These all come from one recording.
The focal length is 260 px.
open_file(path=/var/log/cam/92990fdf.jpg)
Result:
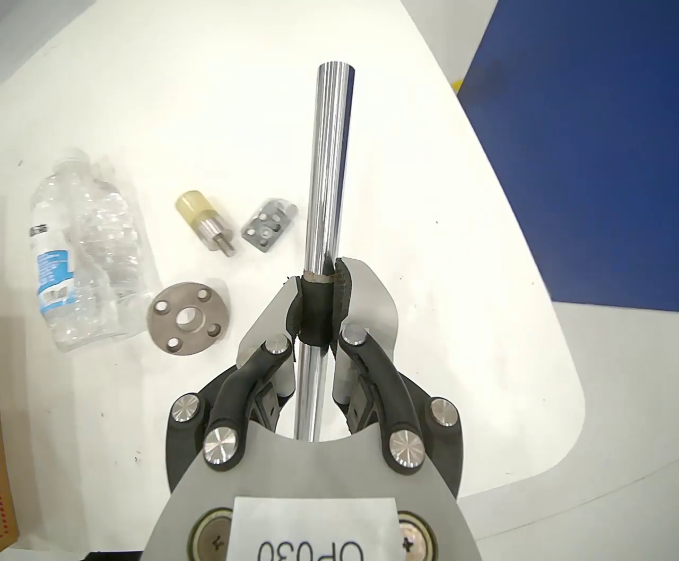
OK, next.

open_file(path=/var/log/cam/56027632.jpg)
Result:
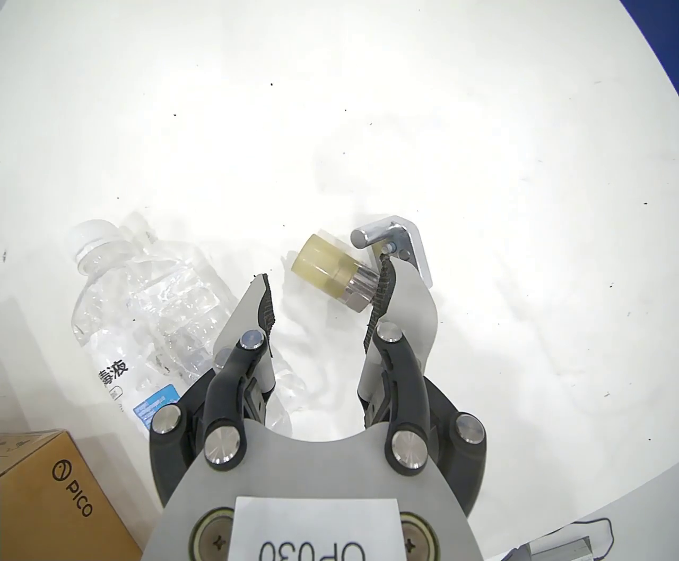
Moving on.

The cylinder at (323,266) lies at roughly 13.8 cm from the camera.
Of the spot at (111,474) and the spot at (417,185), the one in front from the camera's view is the spot at (417,185).
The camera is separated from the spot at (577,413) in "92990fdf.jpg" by 16.7 cm.
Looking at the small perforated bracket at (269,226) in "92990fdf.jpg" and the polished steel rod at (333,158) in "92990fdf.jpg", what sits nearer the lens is the polished steel rod.
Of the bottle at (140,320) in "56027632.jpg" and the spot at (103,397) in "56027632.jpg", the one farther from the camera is the spot at (103,397) in "56027632.jpg".
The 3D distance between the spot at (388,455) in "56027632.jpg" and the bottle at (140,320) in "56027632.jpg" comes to 13.8 cm.
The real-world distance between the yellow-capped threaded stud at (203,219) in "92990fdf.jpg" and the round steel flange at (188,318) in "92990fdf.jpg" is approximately 7.7 cm.
